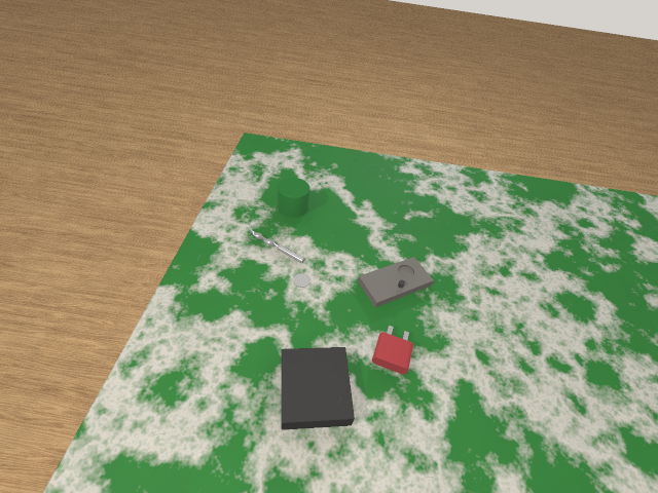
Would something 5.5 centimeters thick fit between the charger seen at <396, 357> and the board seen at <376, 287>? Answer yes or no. no
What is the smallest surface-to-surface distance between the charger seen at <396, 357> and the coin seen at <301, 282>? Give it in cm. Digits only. 12.8
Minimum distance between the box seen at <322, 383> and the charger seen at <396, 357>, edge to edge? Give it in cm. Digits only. 3.5
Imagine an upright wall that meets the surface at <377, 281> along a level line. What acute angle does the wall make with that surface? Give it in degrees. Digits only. 90
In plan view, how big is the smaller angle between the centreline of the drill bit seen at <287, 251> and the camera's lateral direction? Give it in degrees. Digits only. 33
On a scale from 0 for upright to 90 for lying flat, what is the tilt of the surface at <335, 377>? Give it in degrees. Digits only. 90
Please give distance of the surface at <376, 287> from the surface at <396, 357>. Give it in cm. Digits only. 11.4
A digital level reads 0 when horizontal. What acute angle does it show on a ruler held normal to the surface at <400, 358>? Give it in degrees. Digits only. 88
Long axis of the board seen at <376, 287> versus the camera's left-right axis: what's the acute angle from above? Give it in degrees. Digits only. 27
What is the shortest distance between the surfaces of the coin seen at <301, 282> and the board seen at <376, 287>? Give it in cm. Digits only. 7.3
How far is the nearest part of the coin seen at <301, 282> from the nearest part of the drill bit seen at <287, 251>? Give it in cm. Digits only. 1.9
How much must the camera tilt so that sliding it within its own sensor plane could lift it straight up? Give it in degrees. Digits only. 47
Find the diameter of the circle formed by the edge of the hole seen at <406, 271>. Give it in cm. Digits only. 2.6
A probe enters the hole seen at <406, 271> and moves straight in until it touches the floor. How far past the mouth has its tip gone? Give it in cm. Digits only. 0.4
